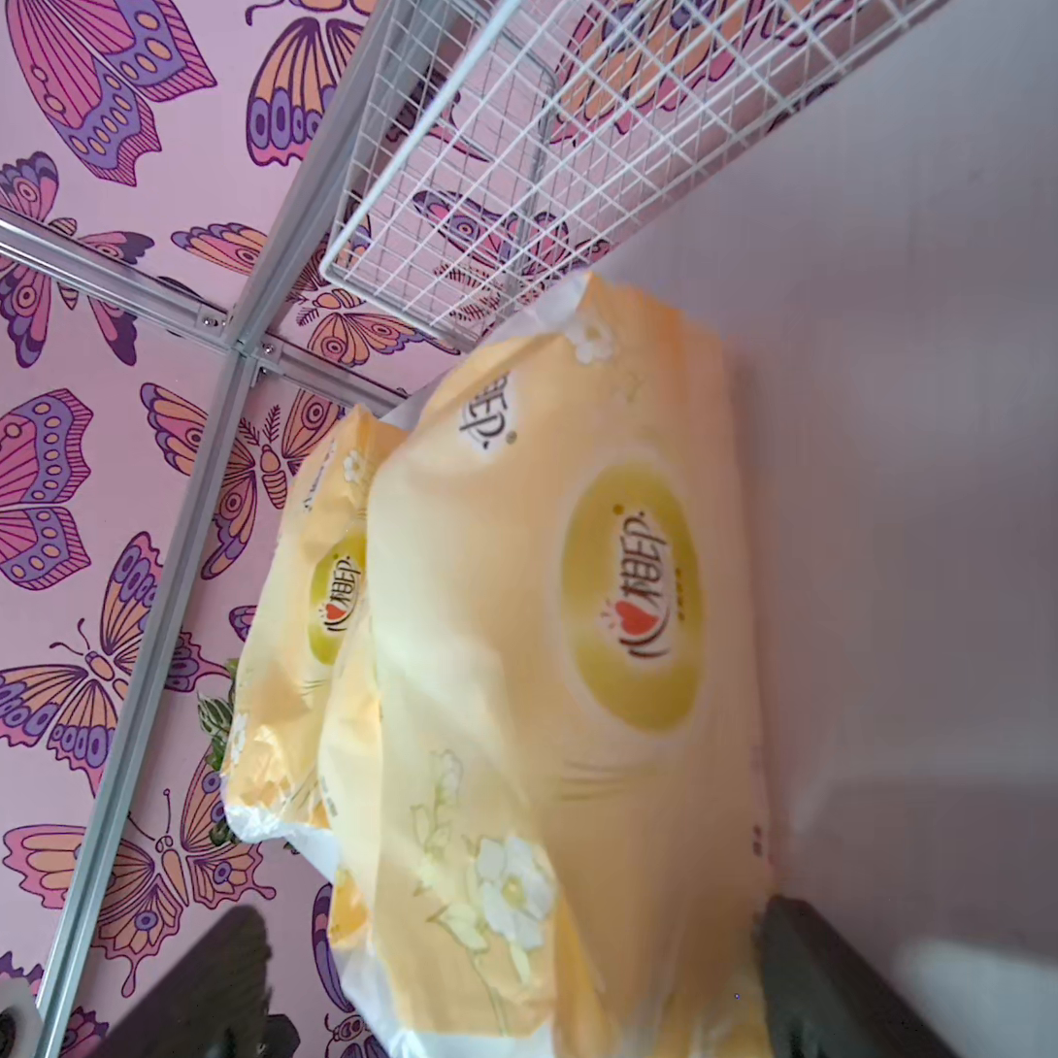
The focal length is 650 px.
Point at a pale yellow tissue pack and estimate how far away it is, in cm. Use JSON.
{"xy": [309, 596], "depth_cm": 20.4}
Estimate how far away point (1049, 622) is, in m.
0.086
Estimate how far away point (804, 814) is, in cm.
10.8
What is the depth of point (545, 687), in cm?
9.6
